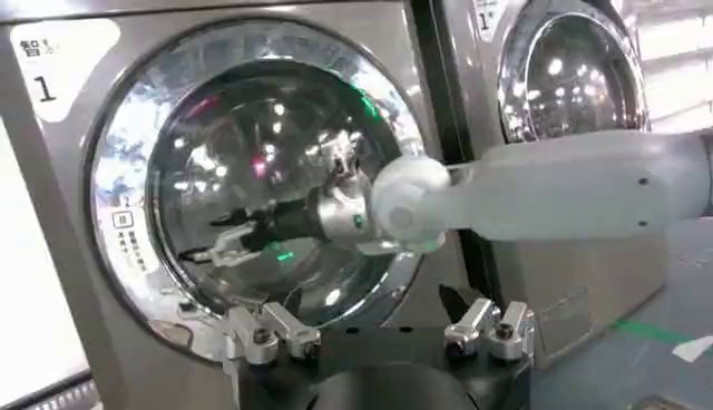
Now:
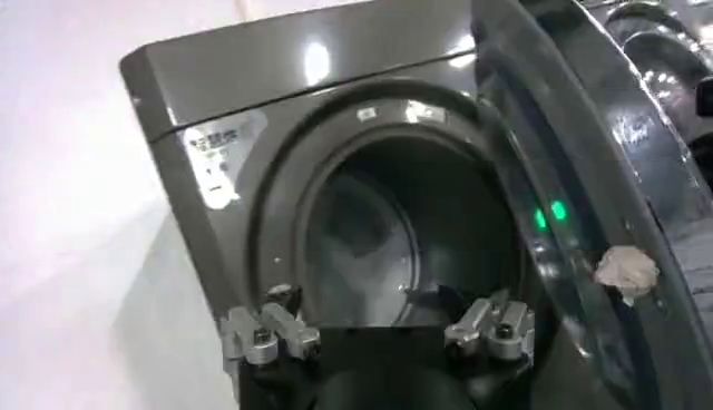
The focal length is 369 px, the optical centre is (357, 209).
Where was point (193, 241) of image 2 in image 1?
[23, 152]
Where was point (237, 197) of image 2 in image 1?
[78, 112]
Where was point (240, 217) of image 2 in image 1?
[78, 136]
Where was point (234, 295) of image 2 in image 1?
[67, 215]
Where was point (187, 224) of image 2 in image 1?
[16, 134]
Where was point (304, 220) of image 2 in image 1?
[154, 148]
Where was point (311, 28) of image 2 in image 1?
out of view
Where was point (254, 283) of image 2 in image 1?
[90, 205]
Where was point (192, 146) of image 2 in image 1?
[21, 47]
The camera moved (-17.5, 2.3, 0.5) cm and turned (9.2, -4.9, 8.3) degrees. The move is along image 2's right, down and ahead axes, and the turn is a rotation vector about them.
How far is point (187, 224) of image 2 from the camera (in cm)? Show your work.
Match in image 1: (16, 134)
Lens distortion: small
Corrected for the turn = (16, 134) rotated by (-9.2, 4.9, -8.3) degrees = (70, 241)
Shift in x = 70 - 187 = -117 px
Pixels from centre = 70 - 357 = -287 px
Depth = (focal length * move right - pixels from centre * move ahead) / shift = (369 * (-17.5) - (-287) * 0.5) / (-117) = (-6457.5 - (-143.5)) / (-117) = -6314 / (-117) = 54.0 cm
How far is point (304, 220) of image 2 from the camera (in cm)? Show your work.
Match in image 1: (154, 148)
Lens distortion: small
Corrected for the turn = (154, 148) rotated by (-9.2, 4.9, -8.3) degrees = (192, 235)
Shift in x = 192 - 304 = -112 px
Pixels from centre = 192 - 357 = -165 px
Depth = (focal length * move right - pixels from centre * move ahead) / shift = (369 * (-17.5) - (-165) * 0.5) / (-112) = (-6457.5 - (-82.5)) / (-112) = -6375 / (-112) = 56.9 cm
